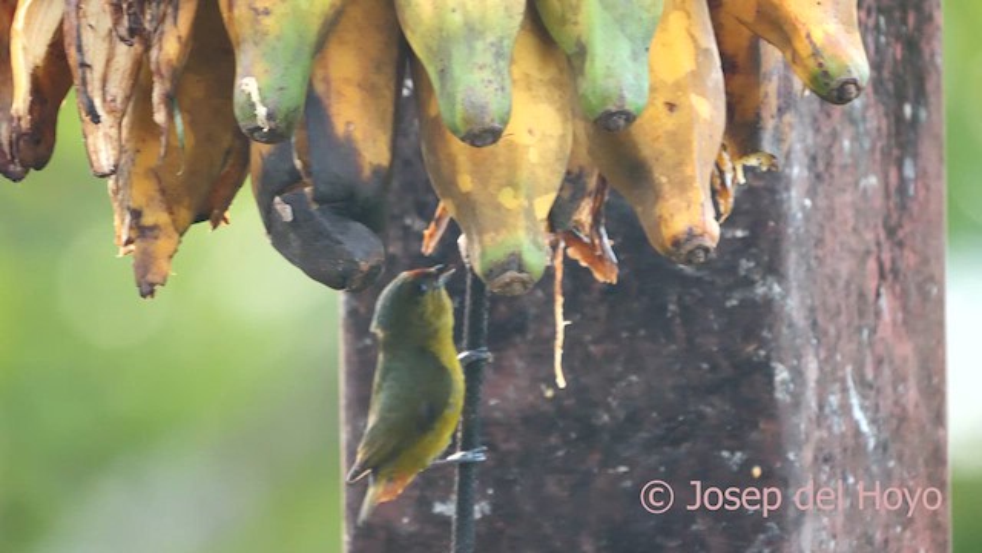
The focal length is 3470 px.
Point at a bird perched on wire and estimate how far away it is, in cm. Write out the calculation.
Position in the image: (411, 386)
Edges: (362, 521), (427, 269)
Size in the image = sqrt((427 - 362)^2 + (521 - 269)^2) = 260 px
True size: about 9.8 cm
Distance from the camera = focal length * true size / size in the image = 3470 * 9.8 / 260 = 130.8 cm
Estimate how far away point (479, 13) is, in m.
1.040
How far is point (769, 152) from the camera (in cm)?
117.2
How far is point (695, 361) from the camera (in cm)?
145.2
